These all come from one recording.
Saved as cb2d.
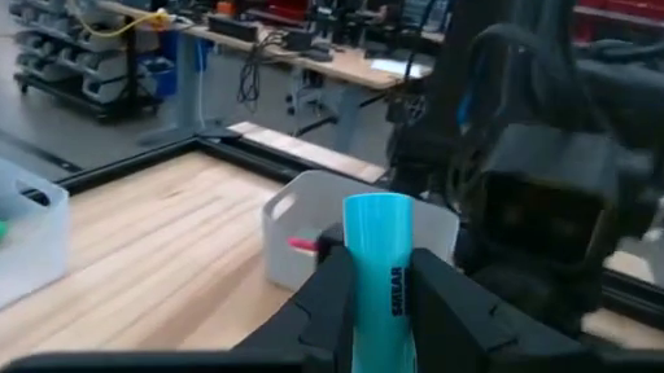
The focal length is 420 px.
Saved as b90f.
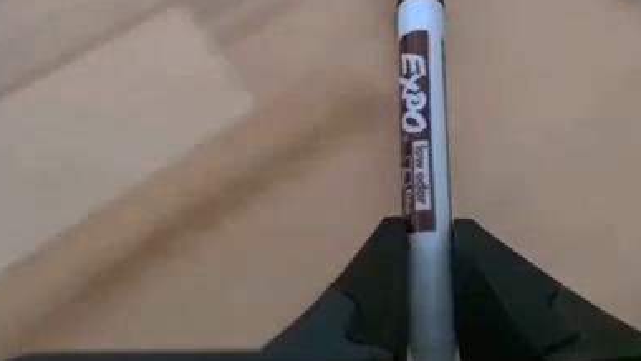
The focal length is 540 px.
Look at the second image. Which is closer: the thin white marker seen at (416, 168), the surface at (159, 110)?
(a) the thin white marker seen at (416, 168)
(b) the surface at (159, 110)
a
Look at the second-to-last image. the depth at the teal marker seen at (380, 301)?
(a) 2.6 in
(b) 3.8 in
b
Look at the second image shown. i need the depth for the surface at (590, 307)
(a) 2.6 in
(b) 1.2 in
a
